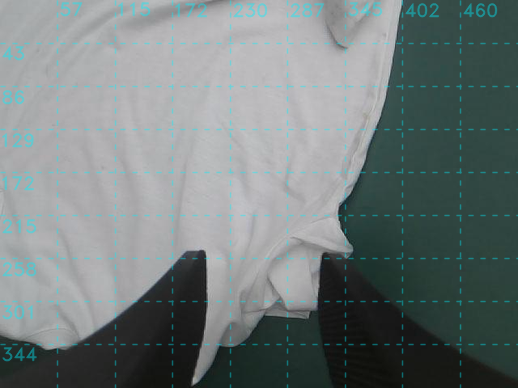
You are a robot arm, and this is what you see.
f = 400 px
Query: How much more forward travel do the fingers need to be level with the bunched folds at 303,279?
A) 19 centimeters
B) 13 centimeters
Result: A)
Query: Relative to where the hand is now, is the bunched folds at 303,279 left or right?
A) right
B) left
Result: A)
